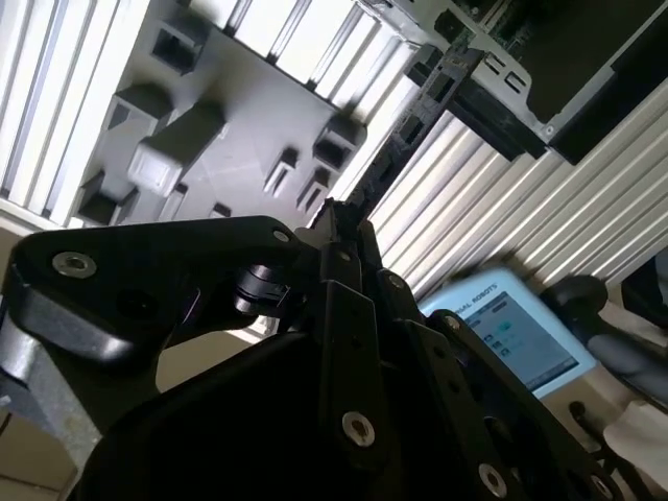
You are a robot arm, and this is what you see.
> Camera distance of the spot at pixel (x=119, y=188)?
16 inches
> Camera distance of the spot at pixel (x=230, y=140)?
15 inches
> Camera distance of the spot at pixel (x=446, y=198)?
16 inches
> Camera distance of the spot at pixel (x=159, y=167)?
10 inches
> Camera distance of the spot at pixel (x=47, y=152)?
15 inches
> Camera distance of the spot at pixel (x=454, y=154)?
15 inches
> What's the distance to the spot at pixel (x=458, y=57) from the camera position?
5 inches
